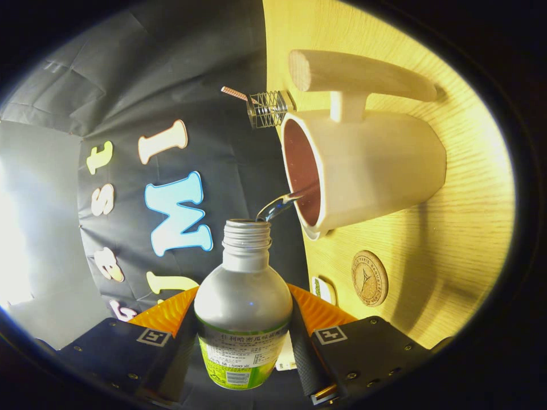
In this image, which is closer: the spot at pixel column 166, row 310 or the round cork coaster near column 370, row 278?
The spot at pixel column 166, row 310
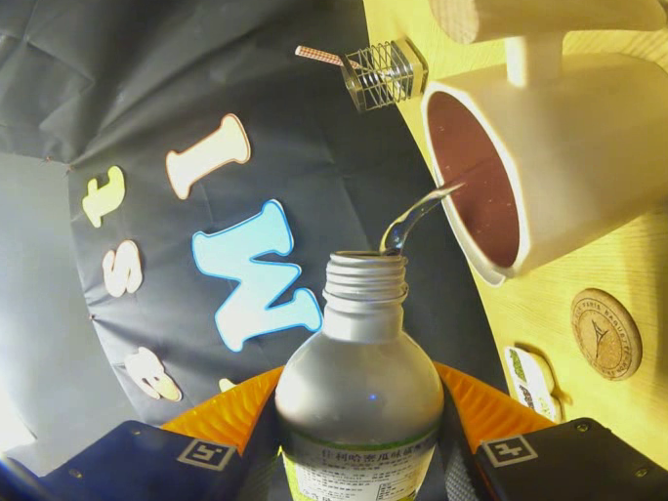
In this image, which is closer: the cup near column 564, row 158 or the spot at pixel column 425, row 20?
The cup near column 564, row 158
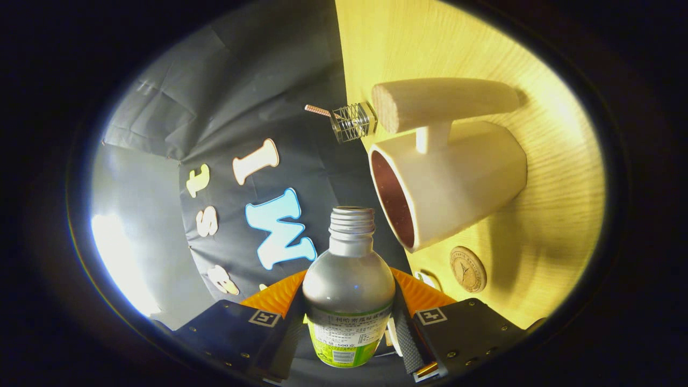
In this image, which is closer: the spot at pixel column 264, row 179 or the bottle near column 349, row 290?
The bottle near column 349, row 290
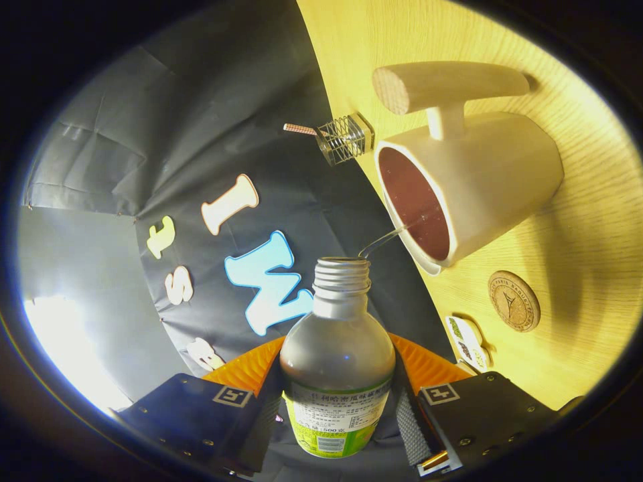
In this image, which is closer: the round cork coaster near column 514, row 300 or the small printed packet near column 468, row 341?
The round cork coaster
